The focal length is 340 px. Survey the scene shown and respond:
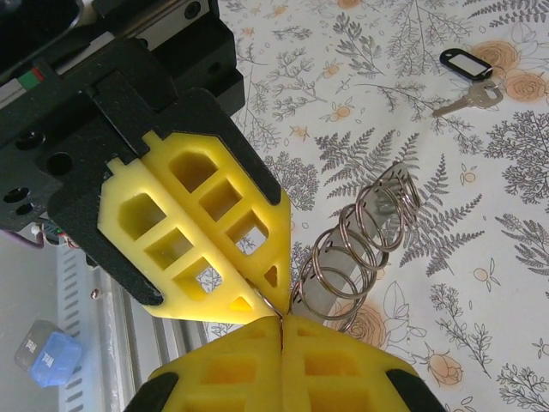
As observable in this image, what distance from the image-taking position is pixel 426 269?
0.23 m

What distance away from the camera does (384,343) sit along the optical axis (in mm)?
224

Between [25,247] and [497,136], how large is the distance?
51.1 centimetres

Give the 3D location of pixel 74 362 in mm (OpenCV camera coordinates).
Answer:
(-181, 140, 296)

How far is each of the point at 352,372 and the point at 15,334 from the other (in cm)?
42.0

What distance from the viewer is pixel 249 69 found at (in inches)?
15.46

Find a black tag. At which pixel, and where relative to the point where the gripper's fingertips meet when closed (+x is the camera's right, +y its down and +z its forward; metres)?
(465, 63), offset (0.162, -0.159, 0.194)

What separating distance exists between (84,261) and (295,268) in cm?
24.0

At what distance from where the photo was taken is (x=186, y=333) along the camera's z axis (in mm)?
284

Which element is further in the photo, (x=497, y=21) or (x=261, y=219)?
(x=497, y=21)

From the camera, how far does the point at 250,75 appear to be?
0.39 metres

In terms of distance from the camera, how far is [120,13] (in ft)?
0.31

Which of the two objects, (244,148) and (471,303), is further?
(471,303)

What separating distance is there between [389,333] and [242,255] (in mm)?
172

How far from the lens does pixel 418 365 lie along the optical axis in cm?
21.3

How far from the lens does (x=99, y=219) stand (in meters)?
0.08

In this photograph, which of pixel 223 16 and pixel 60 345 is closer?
pixel 60 345

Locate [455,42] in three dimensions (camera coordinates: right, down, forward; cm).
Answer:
(16.4, -15.0, 30.4)
